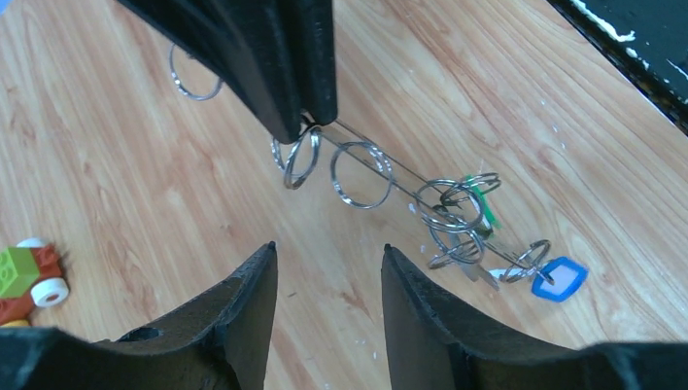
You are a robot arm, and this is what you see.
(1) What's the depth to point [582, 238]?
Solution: Somewhere near 0.231 metres.
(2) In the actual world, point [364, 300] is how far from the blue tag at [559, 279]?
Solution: Roughly 0.115 metres.
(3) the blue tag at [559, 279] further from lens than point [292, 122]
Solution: yes
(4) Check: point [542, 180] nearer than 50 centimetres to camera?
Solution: yes
